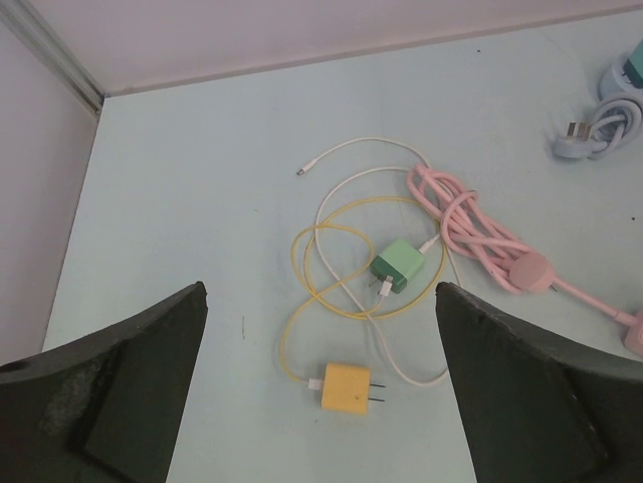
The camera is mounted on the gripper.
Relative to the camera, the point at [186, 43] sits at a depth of 569 mm.
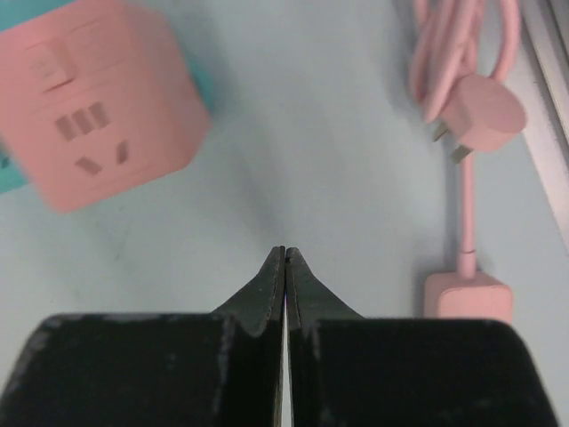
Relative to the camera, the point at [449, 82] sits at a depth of 170 mm.
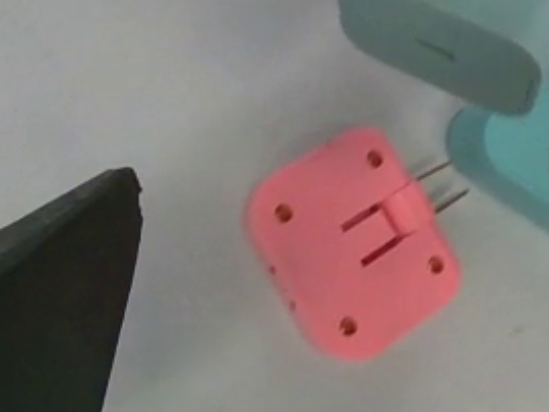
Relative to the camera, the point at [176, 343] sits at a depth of 251 mm.
